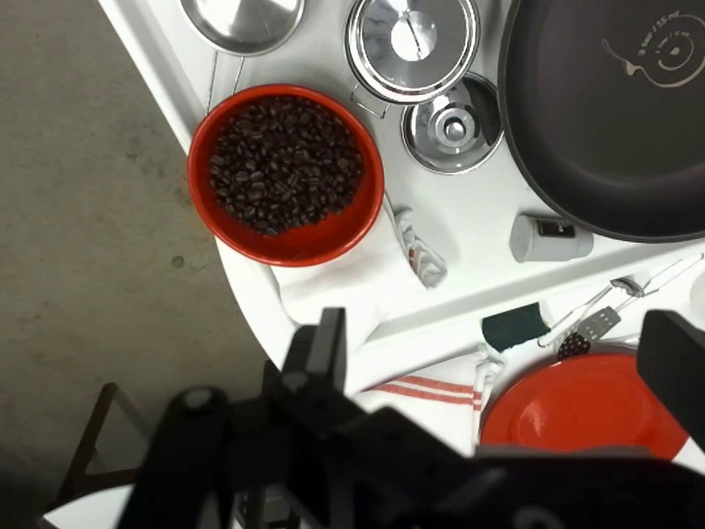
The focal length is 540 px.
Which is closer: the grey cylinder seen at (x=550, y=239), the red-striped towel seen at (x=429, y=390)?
The grey cylinder.
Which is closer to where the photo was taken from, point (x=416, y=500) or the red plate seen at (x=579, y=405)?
Point (x=416, y=500).
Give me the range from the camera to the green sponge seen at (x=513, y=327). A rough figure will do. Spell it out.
Fifty-six centimetres.
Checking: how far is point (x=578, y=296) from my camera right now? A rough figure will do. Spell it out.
Fifty-six centimetres.
